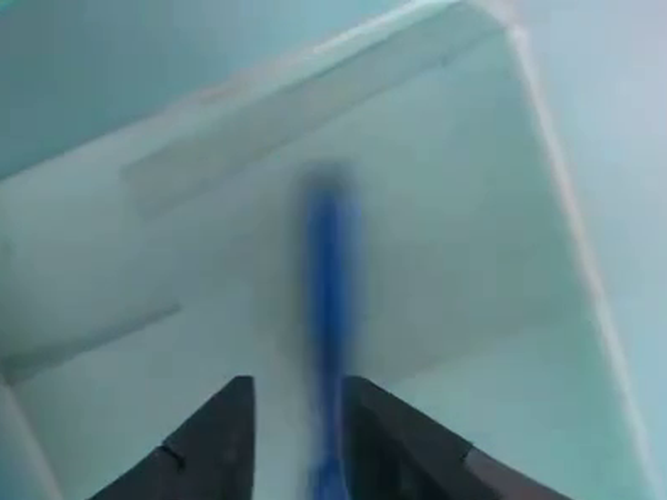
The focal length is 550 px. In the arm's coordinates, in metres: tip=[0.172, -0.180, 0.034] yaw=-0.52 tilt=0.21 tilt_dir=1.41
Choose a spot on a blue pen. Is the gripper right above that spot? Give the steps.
Blue pen: at (330, 321)
Where the gripper would land: (305, 346)
Offset right in the image ~ 0.007 m
Offset up in the image ~ 0.008 m
Image right, in the arm's axes = (cos(yaw), sin(yaw)) = (cos(-0.52), sin(-0.52)) = (0.868, -0.497)
Image up, in the arm's axes = (-sin(yaw), cos(yaw)) = (0.497, 0.868)
Move = offset right * image right + offset up * image up = 0.007 * (0.868, -0.497) + 0.008 * (0.497, 0.868) = (0.010, 0.003) m
New position = tip + move = (0.172, -0.180) + (0.010, 0.003) = (0.182, -0.177) m
Distance to move = sqrt(0.010**2 + 0.003**2) = 0.010 m
Lined up (within 0.02 m)? 0.010 < 0.02, so yes
